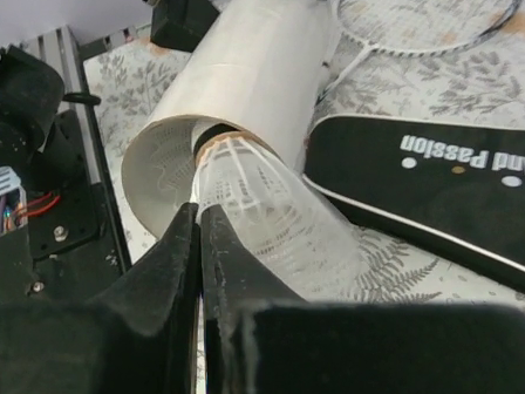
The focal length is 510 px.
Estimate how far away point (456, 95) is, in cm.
49.2
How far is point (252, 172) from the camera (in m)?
0.166
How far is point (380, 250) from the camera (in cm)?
40.7
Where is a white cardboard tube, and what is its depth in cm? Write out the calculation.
Position in the image: (245, 85)
Endpoints: (179, 74), (301, 160)
Span in the image = √((301 - 179)² + (160 - 74)²) = 149 px
True span ≈ 5.9 cm
Distance = focal length · true span / span in the image = 510 · 5.9 / 149 = 20.2 cm
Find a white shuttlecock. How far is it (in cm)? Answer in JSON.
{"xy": [280, 214], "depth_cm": 17.0}
